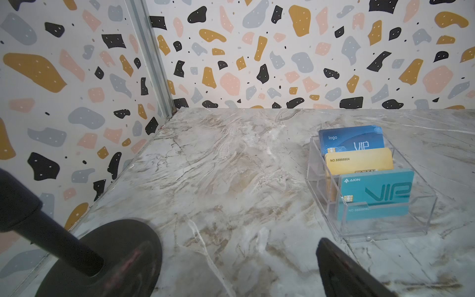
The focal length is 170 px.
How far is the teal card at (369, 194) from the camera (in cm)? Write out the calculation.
True size ≈ 7.8 cm
Edges: (343, 197), (410, 191)
Size in the image = √((410 − 343)² + (197 − 191)²) = 67 px
Depth = focal length × true size / size in the image = 170 × 7.8 / 67 = 19.8 cm
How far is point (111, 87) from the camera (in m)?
0.347
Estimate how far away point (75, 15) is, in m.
0.280
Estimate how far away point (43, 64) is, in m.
0.243
